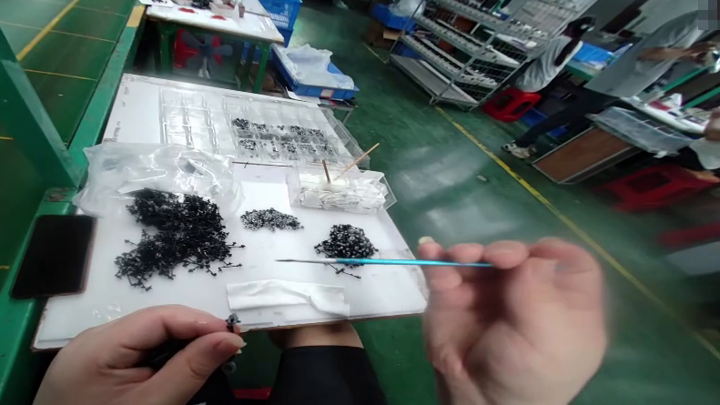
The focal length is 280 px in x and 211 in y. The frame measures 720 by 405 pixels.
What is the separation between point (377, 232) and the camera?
0.62 m

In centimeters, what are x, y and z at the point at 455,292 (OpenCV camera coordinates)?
(6.4, 8.3, 21.6)

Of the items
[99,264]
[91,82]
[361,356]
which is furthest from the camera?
[91,82]

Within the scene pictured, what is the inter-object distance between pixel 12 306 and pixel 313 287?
1.312 ft

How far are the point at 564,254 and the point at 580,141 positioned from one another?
388.7 centimetres

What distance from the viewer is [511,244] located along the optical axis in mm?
195

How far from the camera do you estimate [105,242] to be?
1.034 ft

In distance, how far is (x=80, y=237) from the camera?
0.985ft

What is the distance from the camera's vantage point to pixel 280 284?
1.318ft

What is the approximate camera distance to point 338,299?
0.43 metres

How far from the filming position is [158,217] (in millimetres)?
381

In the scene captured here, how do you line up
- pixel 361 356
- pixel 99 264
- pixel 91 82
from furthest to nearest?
pixel 91 82 > pixel 361 356 > pixel 99 264

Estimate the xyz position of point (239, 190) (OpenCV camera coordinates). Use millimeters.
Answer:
(-232, -36, 531)

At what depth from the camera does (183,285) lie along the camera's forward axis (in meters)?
0.33

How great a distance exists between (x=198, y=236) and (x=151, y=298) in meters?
0.14

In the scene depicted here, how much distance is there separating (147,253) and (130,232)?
5.8cm

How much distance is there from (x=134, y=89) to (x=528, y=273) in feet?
3.06

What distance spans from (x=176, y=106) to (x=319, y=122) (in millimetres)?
413

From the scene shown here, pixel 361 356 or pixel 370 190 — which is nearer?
pixel 361 356

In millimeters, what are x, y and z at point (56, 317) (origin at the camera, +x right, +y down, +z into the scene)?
(-356, 178, 225)

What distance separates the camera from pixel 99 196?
1.148 feet
